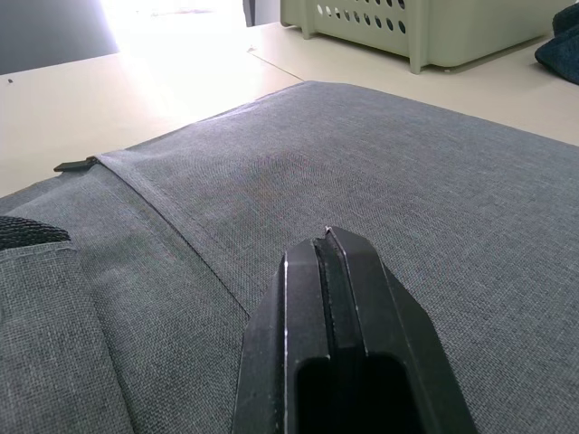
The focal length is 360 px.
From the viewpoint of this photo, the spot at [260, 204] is 156 mm away.
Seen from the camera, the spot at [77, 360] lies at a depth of 91 mm.
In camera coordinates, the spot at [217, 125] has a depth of 243 mm.
